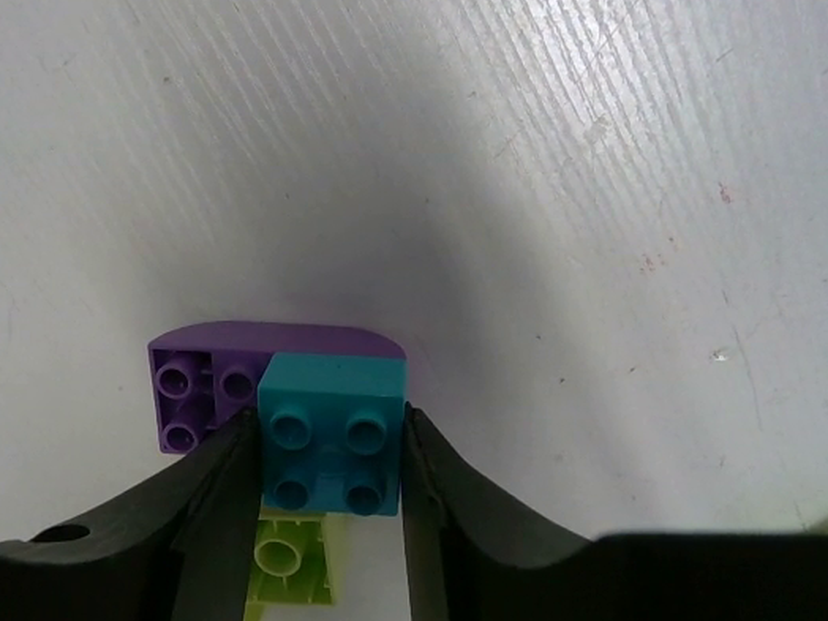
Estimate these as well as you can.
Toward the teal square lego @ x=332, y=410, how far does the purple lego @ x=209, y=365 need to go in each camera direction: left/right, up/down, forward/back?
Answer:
3 cm right / 1 cm down / 3 cm back
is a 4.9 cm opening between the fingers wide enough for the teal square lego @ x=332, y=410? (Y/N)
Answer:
Y
